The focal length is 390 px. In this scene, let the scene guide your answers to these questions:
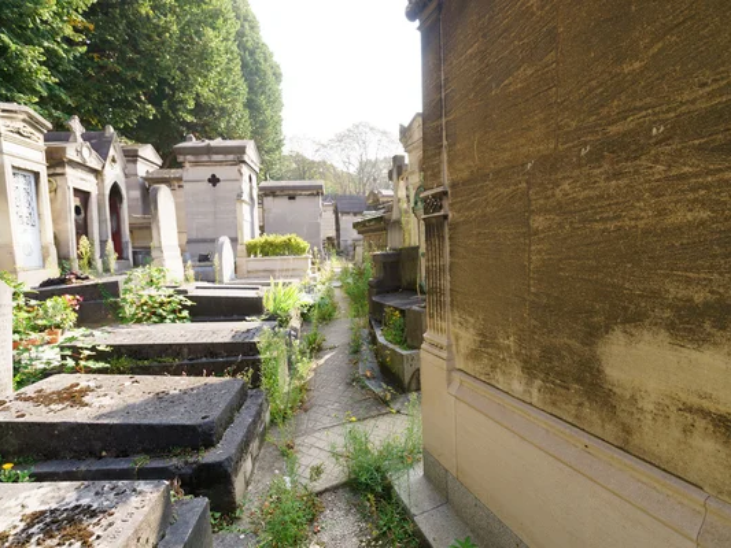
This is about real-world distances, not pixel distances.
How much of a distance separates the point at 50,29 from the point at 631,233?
18917 millimetres

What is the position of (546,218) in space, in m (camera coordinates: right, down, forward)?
(0.78, -0.24, 1.68)

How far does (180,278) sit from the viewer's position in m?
8.16

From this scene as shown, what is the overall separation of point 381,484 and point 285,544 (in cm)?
78

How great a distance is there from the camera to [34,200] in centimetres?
948

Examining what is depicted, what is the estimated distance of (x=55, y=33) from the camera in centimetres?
1383

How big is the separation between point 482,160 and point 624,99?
796 mm

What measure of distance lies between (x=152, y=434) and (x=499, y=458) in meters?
2.24

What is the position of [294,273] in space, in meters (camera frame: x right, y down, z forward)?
(-2.11, -0.02, 11.57)

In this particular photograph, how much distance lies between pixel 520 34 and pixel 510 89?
224mm

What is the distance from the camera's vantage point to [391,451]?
306 cm

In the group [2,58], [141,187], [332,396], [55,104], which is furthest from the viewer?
[141,187]

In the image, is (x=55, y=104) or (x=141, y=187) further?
(x=141, y=187)

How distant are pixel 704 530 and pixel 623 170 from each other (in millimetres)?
1116

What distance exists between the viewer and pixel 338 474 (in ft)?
10.1

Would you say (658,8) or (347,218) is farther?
(347,218)

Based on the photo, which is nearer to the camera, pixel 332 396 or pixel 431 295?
pixel 431 295

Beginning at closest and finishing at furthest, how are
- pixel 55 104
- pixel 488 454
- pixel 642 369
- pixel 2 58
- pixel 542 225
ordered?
1. pixel 642 369
2. pixel 542 225
3. pixel 488 454
4. pixel 2 58
5. pixel 55 104

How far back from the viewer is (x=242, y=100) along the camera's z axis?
25396 mm

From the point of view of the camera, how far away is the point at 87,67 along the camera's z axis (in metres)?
17.2

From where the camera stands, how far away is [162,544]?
66.5 inches

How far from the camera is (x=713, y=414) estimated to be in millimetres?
1131

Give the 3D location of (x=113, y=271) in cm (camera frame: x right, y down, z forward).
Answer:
(-697, -6, 1077)
